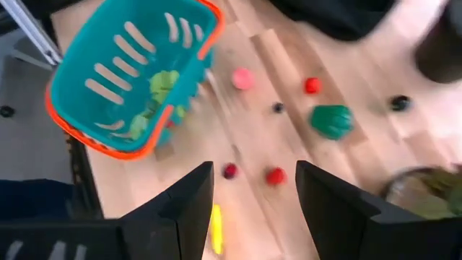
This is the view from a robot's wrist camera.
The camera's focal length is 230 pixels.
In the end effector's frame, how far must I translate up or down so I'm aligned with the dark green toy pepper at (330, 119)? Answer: 41 mm down.
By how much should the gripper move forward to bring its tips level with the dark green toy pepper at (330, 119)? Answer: 203 mm.
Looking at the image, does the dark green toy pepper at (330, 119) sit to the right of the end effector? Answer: Yes.
